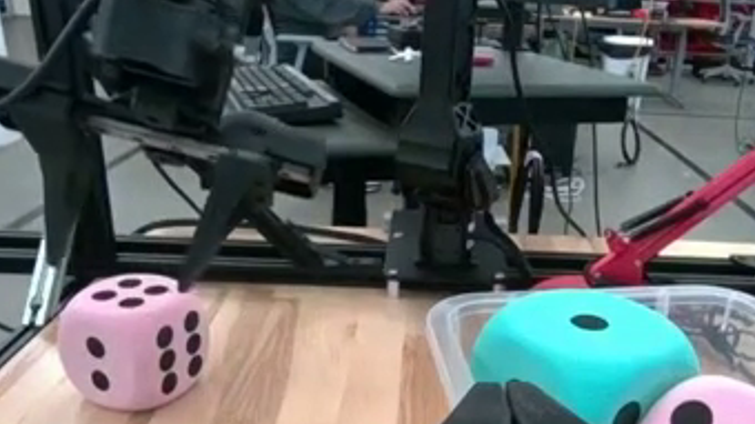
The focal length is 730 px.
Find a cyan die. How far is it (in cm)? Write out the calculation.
Position in the image: (576, 340)
Edges: (495, 315), (666, 389)
Size in the image = √((666 - 495)² + (389 - 315)²) = 186 px
True size ≈ 8.2 cm
Distance from the camera = focal length · true size / size in the image = 730 · 8.2 / 186 = 32.2 cm
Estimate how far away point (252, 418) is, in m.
0.527
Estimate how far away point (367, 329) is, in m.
0.665
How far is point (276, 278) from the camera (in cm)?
74.6
